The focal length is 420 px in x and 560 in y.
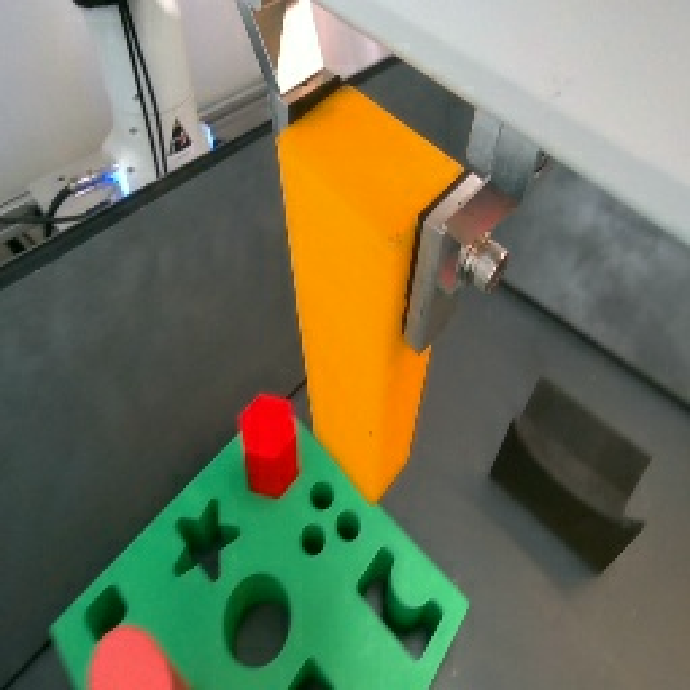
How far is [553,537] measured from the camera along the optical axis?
0.416m

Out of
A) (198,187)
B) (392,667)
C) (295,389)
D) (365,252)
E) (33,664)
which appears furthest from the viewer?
(295,389)

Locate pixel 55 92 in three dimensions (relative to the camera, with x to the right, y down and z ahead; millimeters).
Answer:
(-480, -327, 713)

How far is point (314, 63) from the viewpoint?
0.438 feet

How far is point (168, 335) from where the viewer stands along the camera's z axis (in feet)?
1.363

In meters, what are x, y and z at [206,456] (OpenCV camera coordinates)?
(-0.135, 0.085, 0.436)

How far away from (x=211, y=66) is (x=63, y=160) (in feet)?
1.139

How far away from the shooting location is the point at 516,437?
0.401m

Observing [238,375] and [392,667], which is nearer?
[392,667]

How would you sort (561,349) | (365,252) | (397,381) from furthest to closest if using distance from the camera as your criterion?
(561,349) > (397,381) > (365,252)

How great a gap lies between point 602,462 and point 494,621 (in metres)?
0.183

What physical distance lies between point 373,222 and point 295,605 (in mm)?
283

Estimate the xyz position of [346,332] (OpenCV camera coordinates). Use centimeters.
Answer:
(0.3, -0.4, 15.4)

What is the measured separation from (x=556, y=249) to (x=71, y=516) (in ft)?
2.006

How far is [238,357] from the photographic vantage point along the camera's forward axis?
457 millimetres

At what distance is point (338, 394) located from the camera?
0.615 ft

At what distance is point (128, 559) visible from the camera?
343mm

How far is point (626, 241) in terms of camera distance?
0.539m

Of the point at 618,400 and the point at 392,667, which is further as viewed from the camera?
the point at 618,400

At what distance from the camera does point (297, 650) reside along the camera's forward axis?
0.313 metres

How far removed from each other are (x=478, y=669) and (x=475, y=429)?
0.620ft

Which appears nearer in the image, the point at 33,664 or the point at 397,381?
the point at 397,381

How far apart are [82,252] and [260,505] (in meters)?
0.232
